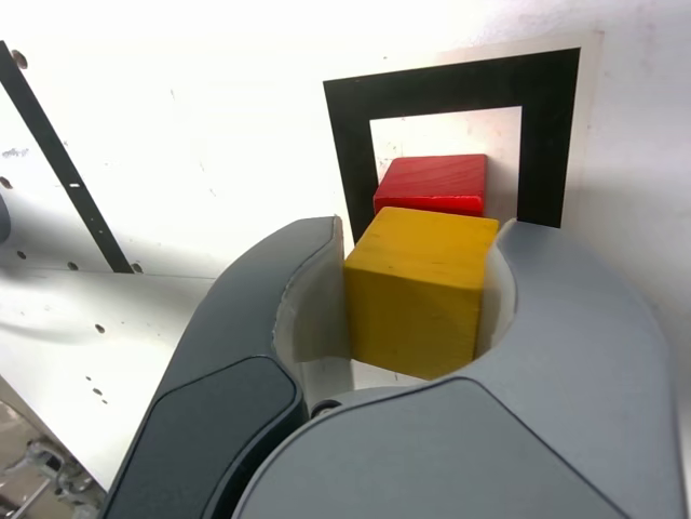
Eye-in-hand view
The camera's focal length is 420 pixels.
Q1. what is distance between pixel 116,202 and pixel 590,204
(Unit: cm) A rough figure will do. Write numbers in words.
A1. Twenty-six centimetres

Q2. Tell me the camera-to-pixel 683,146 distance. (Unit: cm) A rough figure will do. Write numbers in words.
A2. Fifteen centimetres

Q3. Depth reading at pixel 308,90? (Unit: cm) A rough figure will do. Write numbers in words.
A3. Eighteen centimetres

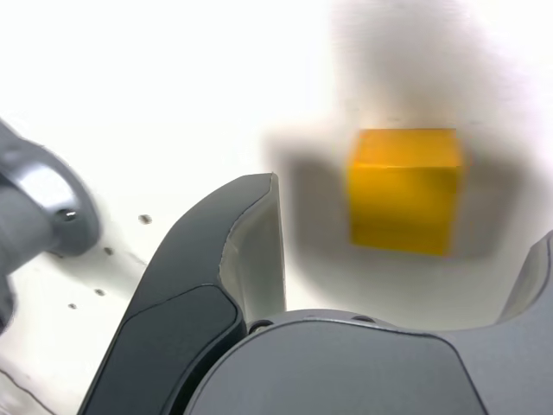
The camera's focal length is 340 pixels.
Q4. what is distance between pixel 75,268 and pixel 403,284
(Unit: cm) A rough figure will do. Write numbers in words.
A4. Twenty-nine centimetres

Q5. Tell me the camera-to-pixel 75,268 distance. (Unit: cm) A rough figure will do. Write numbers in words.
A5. Thirty-two centimetres

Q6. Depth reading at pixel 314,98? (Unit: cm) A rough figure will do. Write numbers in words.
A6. Sixteen centimetres

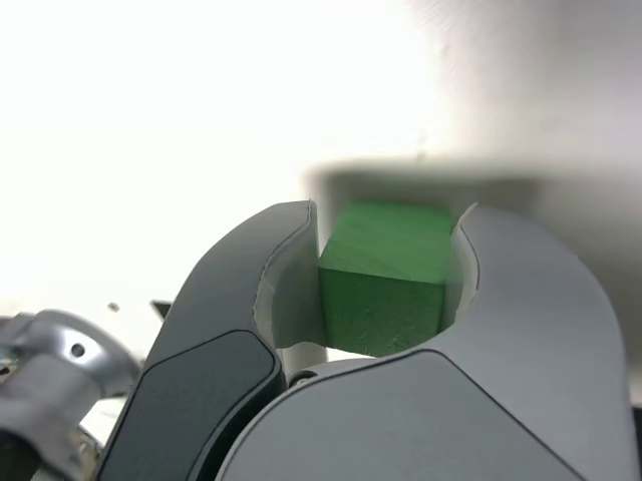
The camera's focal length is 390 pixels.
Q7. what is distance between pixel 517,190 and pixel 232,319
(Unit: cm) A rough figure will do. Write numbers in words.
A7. Eleven centimetres

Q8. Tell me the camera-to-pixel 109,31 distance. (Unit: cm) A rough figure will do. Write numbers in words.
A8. Fifteen centimetres

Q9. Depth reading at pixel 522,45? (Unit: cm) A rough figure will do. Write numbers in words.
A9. Eleven centimetres

